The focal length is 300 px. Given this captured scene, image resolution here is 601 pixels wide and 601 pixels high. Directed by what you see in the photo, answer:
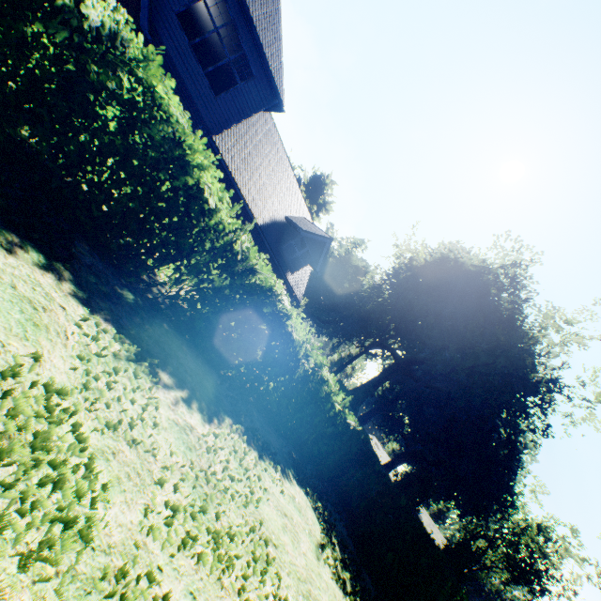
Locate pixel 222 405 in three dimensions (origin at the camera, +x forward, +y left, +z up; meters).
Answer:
(6.12, 1.60, -2.13)

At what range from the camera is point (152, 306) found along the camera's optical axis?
570 centimetres

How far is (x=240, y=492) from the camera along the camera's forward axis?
475 cm

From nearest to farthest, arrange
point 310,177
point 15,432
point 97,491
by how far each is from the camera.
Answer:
point 15,432 < point 97,491 < point 310,177

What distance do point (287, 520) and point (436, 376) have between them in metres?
28.1

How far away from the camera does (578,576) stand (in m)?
48.6

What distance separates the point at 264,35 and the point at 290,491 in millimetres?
16296

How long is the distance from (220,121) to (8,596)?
587 inches

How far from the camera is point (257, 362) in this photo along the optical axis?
7957 millimetres

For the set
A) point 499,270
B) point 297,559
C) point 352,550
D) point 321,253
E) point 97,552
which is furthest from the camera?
point 499,270

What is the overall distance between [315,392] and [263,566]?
5.47m

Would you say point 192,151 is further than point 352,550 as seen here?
No

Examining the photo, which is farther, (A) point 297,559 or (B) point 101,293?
(A) point 297,559

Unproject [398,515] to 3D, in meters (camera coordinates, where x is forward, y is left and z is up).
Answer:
(11.43, -3.73, -8.16)

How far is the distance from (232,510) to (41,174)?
5307mm

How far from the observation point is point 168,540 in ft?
9.89

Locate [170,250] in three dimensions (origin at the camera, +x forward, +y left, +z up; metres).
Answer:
(5.43, 2.35, 0.91)

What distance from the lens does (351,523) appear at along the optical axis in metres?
12.1

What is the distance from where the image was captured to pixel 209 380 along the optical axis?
6285mm

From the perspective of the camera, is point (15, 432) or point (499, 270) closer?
point (15, 432)

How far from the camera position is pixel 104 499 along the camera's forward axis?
2592 millimetres

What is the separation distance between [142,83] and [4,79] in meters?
1.50

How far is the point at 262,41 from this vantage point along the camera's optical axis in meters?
12.1
